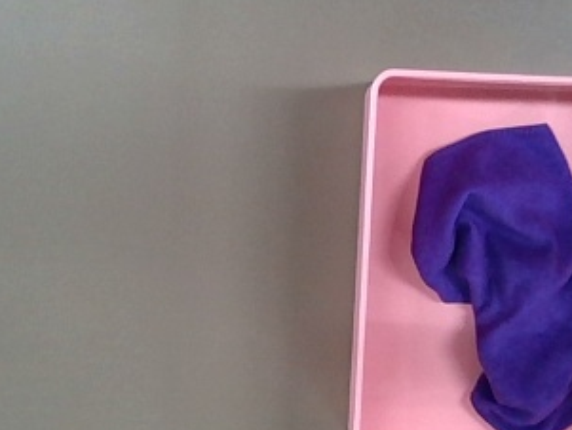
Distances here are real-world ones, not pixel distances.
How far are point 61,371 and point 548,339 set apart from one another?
0.393 m

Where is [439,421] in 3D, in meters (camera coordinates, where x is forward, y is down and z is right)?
(0.618, 0.174, 0.130)

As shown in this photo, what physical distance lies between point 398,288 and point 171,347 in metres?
0.190

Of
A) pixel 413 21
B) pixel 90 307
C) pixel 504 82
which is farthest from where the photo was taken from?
pixel 90 307

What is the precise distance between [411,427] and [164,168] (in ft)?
0.974

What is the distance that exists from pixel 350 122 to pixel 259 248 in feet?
0.400

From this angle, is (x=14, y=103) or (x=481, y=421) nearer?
(x=14, y=103)

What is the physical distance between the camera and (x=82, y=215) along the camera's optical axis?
57.7 centimetres

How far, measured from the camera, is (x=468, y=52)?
22.03 inches

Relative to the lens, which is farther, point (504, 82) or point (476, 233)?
point (476, 233)

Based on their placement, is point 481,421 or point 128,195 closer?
point 128,195

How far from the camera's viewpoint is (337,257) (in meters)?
0.589

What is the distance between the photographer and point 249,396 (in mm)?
610

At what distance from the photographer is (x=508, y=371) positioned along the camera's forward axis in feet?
1.889

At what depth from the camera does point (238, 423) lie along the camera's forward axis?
0.614 m

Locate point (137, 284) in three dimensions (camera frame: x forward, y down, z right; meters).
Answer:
(0.588, 0.055, -0.118)

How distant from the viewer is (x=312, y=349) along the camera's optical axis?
0.603 m

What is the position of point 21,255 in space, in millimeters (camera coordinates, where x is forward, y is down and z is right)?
(582, 32, -209)

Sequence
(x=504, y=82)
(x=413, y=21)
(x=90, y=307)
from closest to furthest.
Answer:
(x=504, y=82)
(x=413, y=21)
(x=90, y=307)

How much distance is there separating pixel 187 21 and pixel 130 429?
13.12 inches

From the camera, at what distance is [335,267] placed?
590 millimetres

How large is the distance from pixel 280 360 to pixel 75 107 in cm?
25.8

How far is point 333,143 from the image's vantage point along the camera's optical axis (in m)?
0.571
